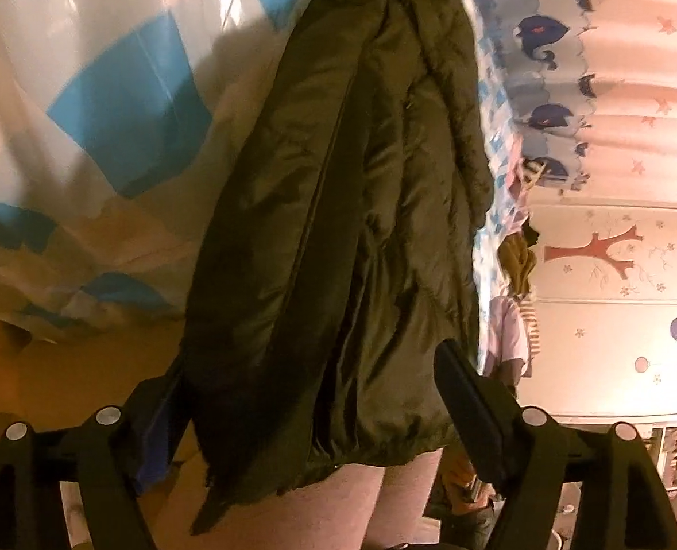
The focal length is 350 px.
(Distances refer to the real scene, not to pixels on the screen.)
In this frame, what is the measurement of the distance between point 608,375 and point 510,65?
5.410 ft

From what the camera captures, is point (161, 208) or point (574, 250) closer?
point (161, 208)

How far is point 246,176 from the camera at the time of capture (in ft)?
0.355

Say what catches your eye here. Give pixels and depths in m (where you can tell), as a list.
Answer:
- blue-and-white checked cover (51, 67): 0.065 m
- dark puffer jacket (350, 199)
- tree sticker (583, 251): 1.780 m

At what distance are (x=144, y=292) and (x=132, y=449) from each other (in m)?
0.154

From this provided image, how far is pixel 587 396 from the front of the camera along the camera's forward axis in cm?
150.6

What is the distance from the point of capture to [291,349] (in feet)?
0.345

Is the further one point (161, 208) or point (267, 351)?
point (161, 208)

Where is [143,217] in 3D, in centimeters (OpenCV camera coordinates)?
(-8.3, -2.4, 13.5)

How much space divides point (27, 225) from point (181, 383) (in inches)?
4.36

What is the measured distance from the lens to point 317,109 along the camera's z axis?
0.405 ft

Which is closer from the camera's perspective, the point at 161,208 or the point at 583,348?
the point at 161,208

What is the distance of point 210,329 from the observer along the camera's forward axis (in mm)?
99

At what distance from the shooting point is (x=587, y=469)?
0.199 ft

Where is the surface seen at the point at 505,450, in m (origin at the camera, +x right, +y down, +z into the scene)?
(0.039, 0.041, 0.069)

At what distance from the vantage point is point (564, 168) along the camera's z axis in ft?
5.195

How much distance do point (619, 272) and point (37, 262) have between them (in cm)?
237.8

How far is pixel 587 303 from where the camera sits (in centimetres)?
168.4
